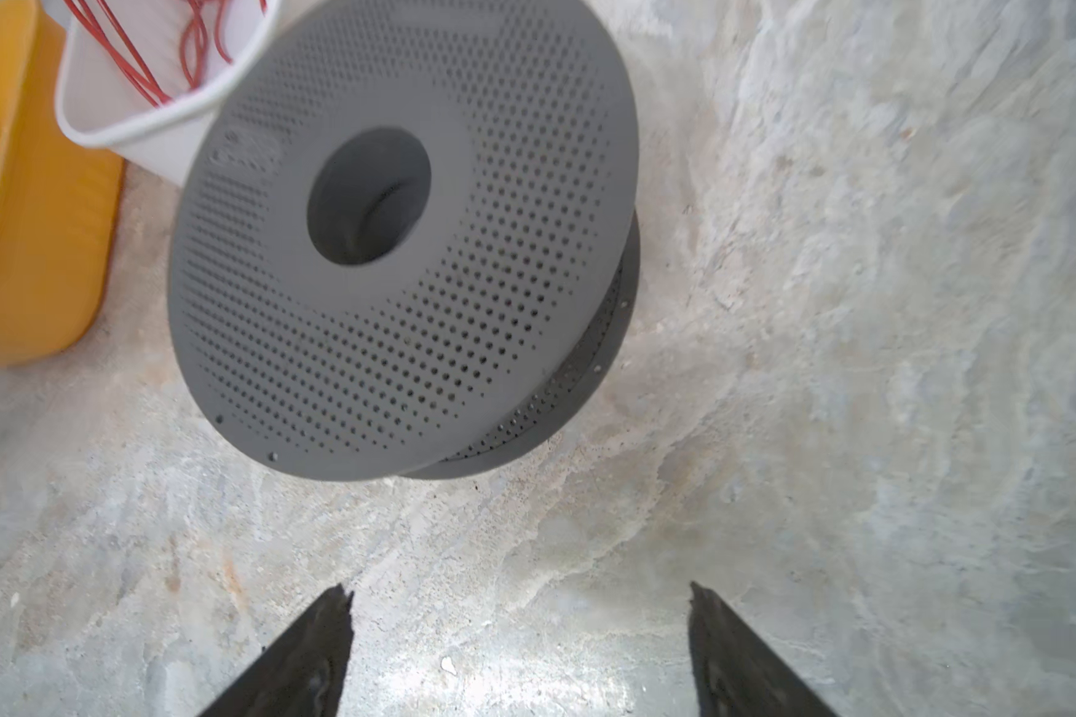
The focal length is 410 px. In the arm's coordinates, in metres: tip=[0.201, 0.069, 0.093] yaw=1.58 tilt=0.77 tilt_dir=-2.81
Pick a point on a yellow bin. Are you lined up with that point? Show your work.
Yellow bin: at (31, 188)
Spot straight below the gripper: (571, 557)
Offset right in the image ≈ -0.318 m
Offset up in the image ≈ 0.200 m
Image right, in the arm's axes = (cos(yaw), sin(yaw)) = (cos(1.58), sin(1.58)) = (-0.009, 1.000)
Image up, in the arm's axes = (-sin(yaw), cos(yaw)) = (-1.000, -0.009)
Move = offset right · image right + offset up · image up = -0.318 · (-0.009, 1.000) + 0.200 · (-1.000, -0.009) = (-0.197, -0.320) m
Goal = tip + move = (0.201, 0.069) + (-0.197, -0.320) = (0.004, -0.251) m
Distance to move = √((-0.197)² + (-0.320)²) = 0.376 m
Lined up (within 0.02 m)? 0.376 ≥ 0.02, so no
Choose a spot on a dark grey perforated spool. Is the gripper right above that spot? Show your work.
Dark grey perforated spool: at (400, 280)
Spot straight below the gripper: (571, 557)
Offset right in the image ≈ -0.045 m
Offset up in the image ≈ 0.091 m
Image right, in the arm's axes = (cos(yaw), sin(yaw)) = (cos(1.58), sin(1.58)) = (-0.009, 1.000)
Image up, in the arm's axes = (-sin(yaw), cos(yaw)) = (-1.000, -0.009)
Move = offset right · image right + offset up · image up = -0.045 · (-0.009, 1.000) + 0.091 · (-1.000, -0.009) = (-0.091, -0.046) m
Goal = tip + move = (0.201, 0.069) + (-0.091, -0.046) = (0.110, 0.023) m
Distance to move = √((-0.091)² + (-0.046)²) = 0.102 m
Lined up (within 0.02 m)? 0.102 ≥ 0.02, so no
